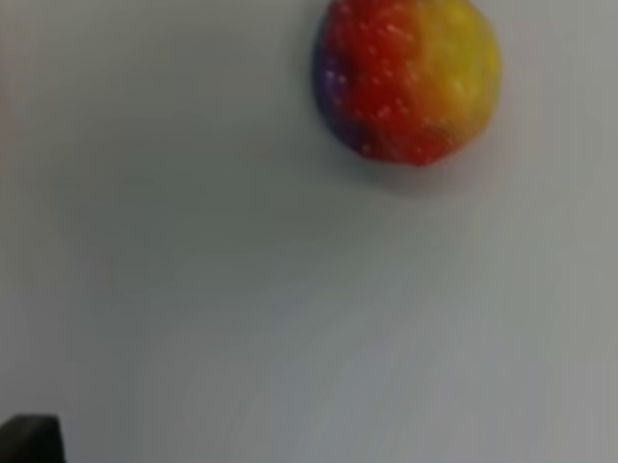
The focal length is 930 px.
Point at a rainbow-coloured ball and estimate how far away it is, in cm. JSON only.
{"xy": [407, 63], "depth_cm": 30.6}
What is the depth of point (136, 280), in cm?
35.2
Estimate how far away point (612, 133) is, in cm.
34.3
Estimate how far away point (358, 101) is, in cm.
31.3
